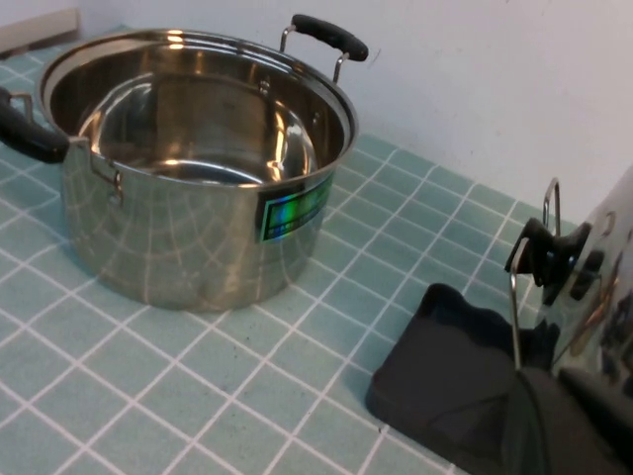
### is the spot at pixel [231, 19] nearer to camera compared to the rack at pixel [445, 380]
No

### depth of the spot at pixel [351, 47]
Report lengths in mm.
511 mm

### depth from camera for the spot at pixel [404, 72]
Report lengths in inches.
26.1 in

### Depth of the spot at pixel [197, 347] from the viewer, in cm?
42.4 cm

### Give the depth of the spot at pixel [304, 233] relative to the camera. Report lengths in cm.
44.4 cm

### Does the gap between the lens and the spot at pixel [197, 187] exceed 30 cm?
Yes

